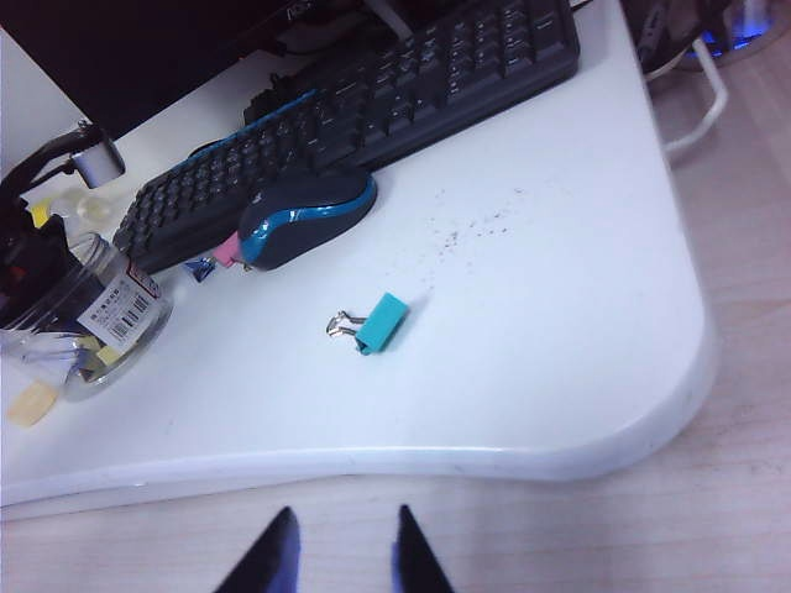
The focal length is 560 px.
The blue mouse at (294, 213) or the keyboard at (490, 54) — which is the hand nearer to? Tell me briefly.
Nearer: the blue mouse
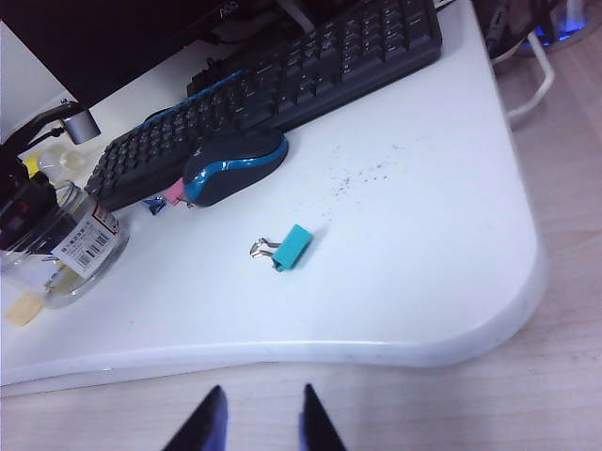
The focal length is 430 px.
The keyboard at (383, 39) or the blue mouse at (232, 160) — which is the hand nearer to? Tell me briefly.
Nearer: the blue mouse
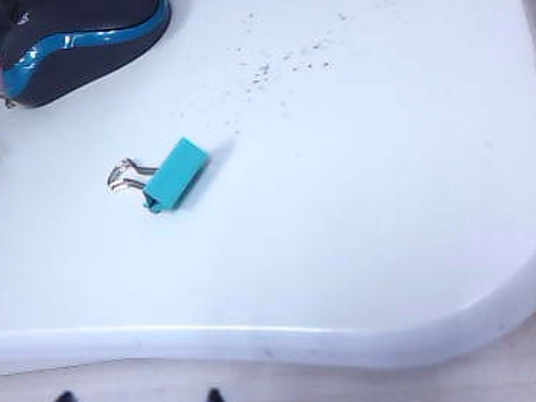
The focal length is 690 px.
The blue mouse at (69, 41) or the teal clip at (182, 164) — which is the hand nearer to? Tell me briefly.
Nearer: the teal clip
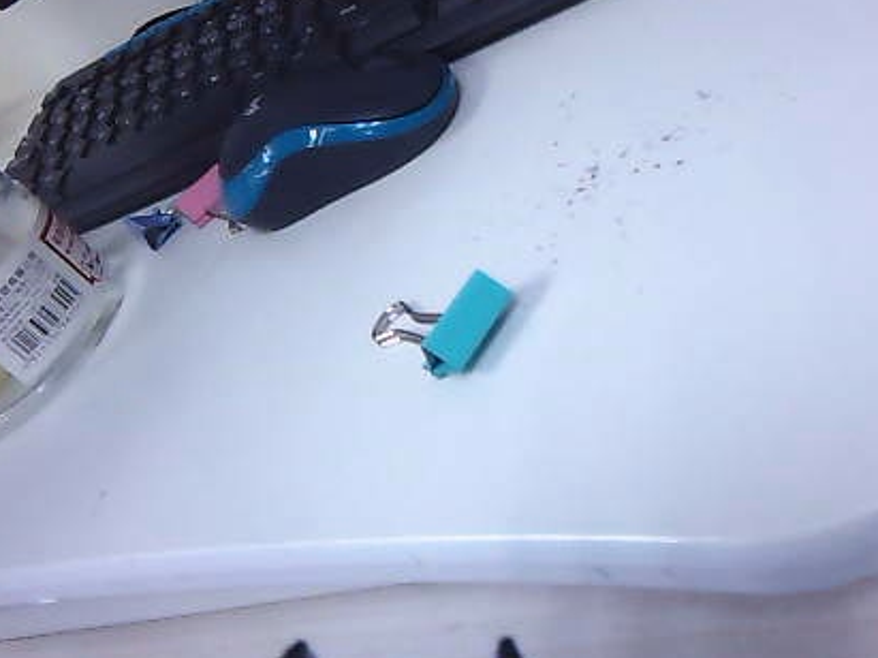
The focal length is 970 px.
The blue mouse at (330, 127) or the teal clip at (462, 330) — which is the hand nearer to? Tell me briefly.
Nearer: the teal clip
